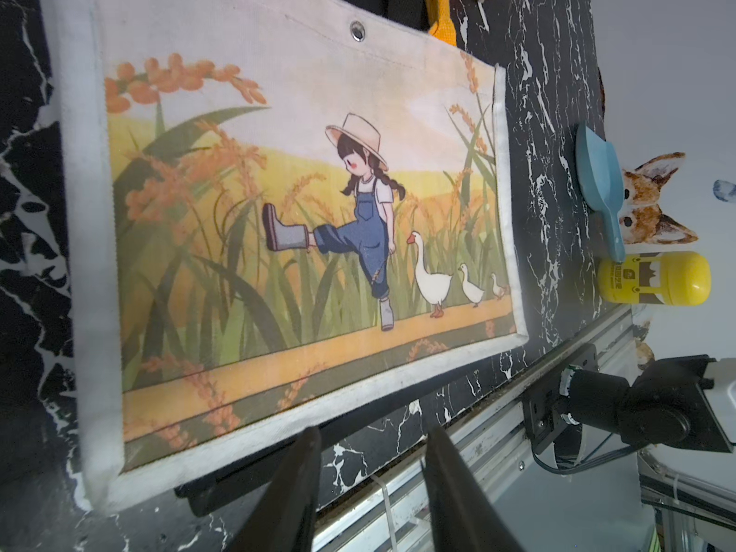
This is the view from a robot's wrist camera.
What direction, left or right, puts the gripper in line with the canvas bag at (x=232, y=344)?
left

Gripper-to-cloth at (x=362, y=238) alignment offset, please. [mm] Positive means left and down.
(9, -9)

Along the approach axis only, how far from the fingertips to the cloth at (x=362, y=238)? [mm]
135

